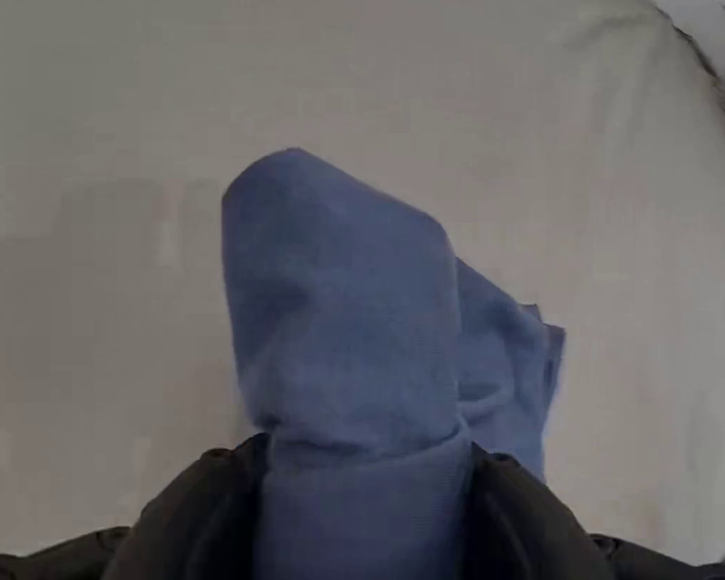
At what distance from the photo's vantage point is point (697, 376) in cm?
38.9

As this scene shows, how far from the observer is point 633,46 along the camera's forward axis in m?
0.509

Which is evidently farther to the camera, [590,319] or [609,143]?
[609,143]

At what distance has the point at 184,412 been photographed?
169mm

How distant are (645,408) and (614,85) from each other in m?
0.402

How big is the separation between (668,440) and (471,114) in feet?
1.293

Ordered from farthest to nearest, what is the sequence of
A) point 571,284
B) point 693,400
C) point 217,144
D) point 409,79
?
point 693,400, point 571,284, point 409,79, point 217,144

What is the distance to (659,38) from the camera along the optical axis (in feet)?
2.161

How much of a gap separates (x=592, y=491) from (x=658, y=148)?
46.6 centimetres

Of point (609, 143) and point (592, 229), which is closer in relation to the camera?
point (592, 229)

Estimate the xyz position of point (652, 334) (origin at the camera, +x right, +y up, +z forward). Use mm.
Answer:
(297, -49, 340)

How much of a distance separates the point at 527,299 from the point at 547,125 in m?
0.170

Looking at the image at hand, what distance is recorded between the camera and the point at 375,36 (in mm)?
249

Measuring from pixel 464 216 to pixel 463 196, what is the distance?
14mm

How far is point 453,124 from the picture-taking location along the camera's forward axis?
0.857 feet

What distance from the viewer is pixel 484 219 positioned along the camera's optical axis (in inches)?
10.14

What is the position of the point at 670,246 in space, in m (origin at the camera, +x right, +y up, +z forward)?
(0.379, 0.049, 0.396)

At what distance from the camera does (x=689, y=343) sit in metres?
0.386

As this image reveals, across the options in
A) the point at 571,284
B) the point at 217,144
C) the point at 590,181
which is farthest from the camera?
the point at 590,181

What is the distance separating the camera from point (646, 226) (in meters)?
0.372

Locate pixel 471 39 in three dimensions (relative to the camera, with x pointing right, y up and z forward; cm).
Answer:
(9.5, 21.7, 29.4)

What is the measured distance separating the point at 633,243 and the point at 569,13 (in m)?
0.332
